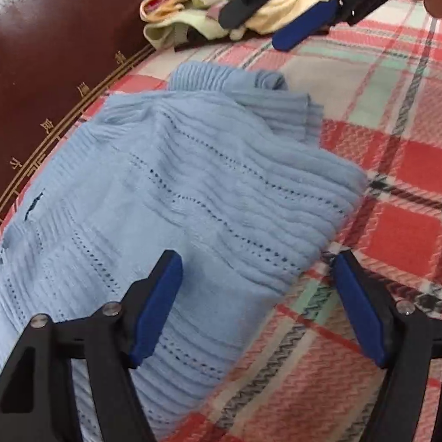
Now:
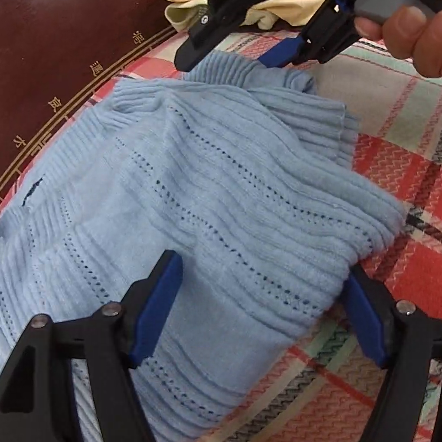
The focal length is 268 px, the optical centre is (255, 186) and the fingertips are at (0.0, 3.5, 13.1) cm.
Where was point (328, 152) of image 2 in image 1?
[296, 135]
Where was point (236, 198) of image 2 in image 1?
[219, 180]
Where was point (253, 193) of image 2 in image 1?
[233, 174]
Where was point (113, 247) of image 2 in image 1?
[116, 234]
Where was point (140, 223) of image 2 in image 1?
[138, 210]
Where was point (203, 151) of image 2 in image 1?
[189, 145]
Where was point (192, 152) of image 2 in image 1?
[180, 147]
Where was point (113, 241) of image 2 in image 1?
[116, 229]
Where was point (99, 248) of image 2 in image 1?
[103, 238]
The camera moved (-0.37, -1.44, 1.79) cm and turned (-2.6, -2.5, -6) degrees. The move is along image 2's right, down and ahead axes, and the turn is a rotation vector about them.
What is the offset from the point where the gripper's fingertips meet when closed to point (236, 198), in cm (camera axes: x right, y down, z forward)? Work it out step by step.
In image 1: (219, 180)
Lens distortion: small
Corrected for the turn = (219, 180) rotated by (2.6, 2.5, 6) degrees = (232, 165)
Parallax in y = 165 − 198 = -33 px
Pixels from centre = 165 − 186 = -21 px
Depth = (focal length × move down − pixels from centre × move ahead) ÷ parallax = (268 × (-1.44) − (-21) × 1.79) ÷ (-33) = (-385.92 − (-37.59)) ÷ (-33) = -348.33 ÷ (-33) = 10.6 cm
Right of the camera = (x − centre x) × depth ÷ focal length = (236 − 255) × 10.6 ÷ 268 = -0.8 cm
Down from the camera = (y − centre y) × depth ÷ focal length = (198 − 186) × 10.6 ÷ 268 = 0.5 cm
Offset = (right, down, depth) − fingertips = (-0.8, 0.5, 10.6) − (0.0, 3.5, 13.1) = (-0.8, -3.0, -2.5) cm
Would closing now pinch that exact spot? no
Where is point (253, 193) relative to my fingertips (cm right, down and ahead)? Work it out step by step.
In image 1: (233, 174)
Lens distortion: small
Corrected for the turn = (233, 174) rotated by (2.6, 2.5, 6) degrees = (247, 160)
Parallax in y = 160 − 193 = -33 px
Pixels from centre = 160 − 186 = -26 px
Depth = (focal length × move down − pixels from centre × move ahead) ÷ parallax = (268 × (-1.44) − (-26) × 1.79) ÷ (-33) = (-385.92 − (-46.54)) ÷ (-33) = -339.38 ÷ (-33) = 10.3 cm
Right of the camera = (x − centre x) × depth ÷ focal length = (253 − 255) × 10.3 ÷ 268 = -0.1 cm
Down from the camera = (y − centre y) × depth ÷ focal length = (193 − 186) × 10.3 ÷ 268 = 0.3 cm
Offset = (right, down, depth) − fingertips = (-0.1, 0.3, 10.3) − (0.0, 3.5, 13.1) = (-0.1, -3.2, -2.8) cm
Would closing now pinch that exact spot? no
